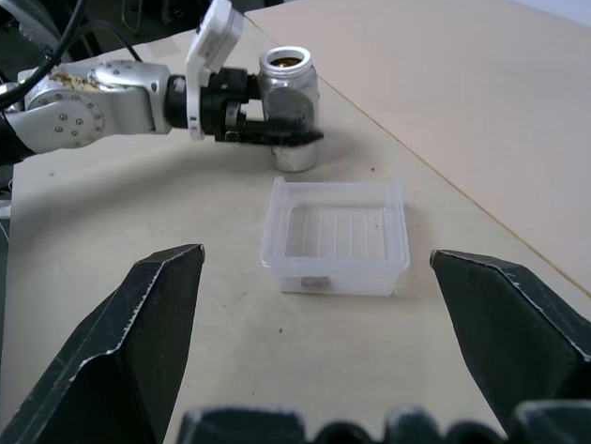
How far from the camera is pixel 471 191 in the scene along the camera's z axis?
33.6 centimetres

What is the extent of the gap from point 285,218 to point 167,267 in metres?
0.25

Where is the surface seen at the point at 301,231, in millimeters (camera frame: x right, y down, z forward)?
(5, 8, 314)

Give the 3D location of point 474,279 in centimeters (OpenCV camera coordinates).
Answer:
(4.0, 1.3, 8.4)

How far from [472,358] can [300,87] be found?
26.9cm

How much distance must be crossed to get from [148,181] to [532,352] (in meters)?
0.37

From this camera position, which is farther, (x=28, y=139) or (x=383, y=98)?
(x=383, y=98)

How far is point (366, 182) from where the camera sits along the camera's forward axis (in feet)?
1.15

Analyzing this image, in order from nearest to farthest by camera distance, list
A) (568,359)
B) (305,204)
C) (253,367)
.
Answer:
(568,359) < (253,367) < (305,204)

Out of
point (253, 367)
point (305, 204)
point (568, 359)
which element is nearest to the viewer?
point (568, 359)

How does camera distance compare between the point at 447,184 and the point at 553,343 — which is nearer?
the point at 553,343

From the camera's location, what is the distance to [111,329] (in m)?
0.06

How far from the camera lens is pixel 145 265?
74 mm

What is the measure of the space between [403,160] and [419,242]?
10.7 centimetres

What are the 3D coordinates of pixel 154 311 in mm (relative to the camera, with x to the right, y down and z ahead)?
(-26, 16, 68)

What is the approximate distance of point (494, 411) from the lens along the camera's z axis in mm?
77

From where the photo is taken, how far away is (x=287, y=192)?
0.35 metres

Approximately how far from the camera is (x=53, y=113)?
29.3cm

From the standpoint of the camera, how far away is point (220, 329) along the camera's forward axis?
255 millimetres

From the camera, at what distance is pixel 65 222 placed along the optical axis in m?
0.34

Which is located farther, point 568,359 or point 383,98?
point 383,98

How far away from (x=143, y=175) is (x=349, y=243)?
0.742ft
